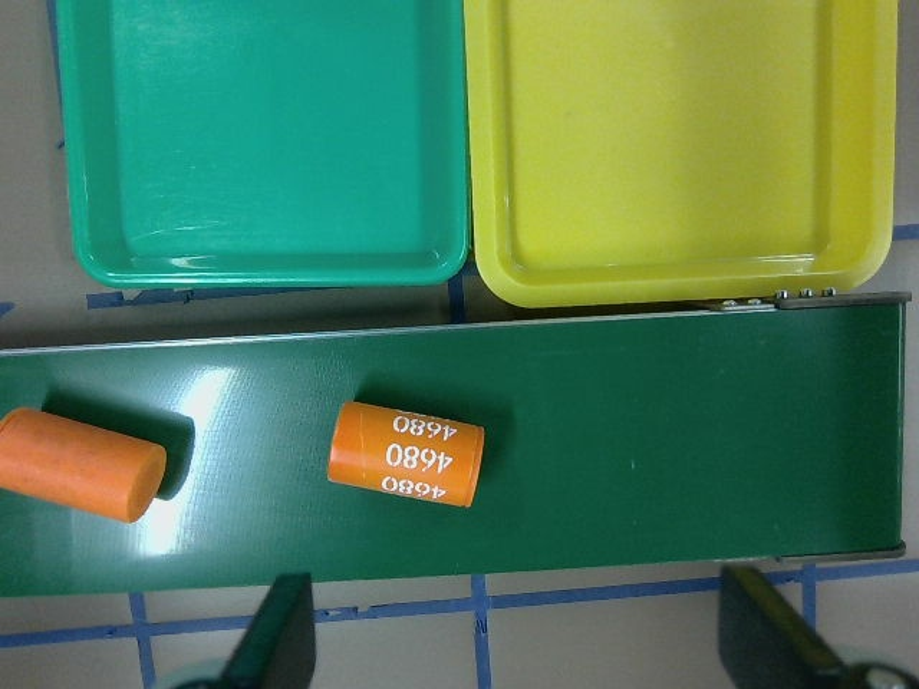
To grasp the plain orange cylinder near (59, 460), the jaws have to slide left.
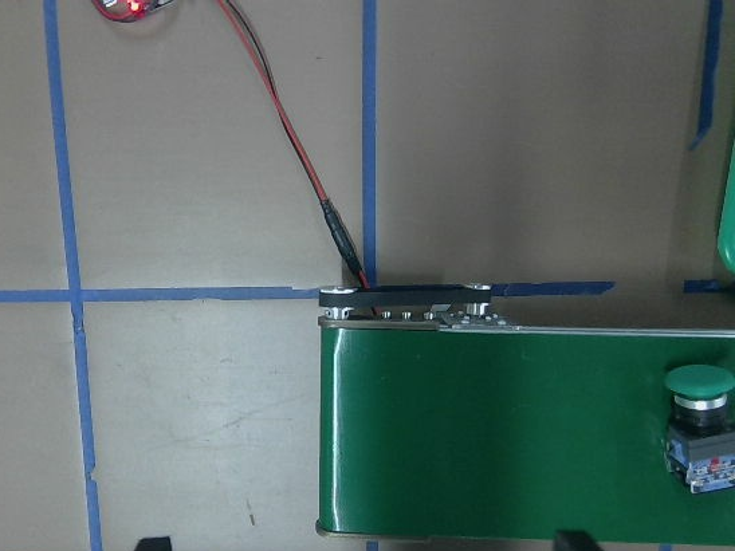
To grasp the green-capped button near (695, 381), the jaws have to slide right.
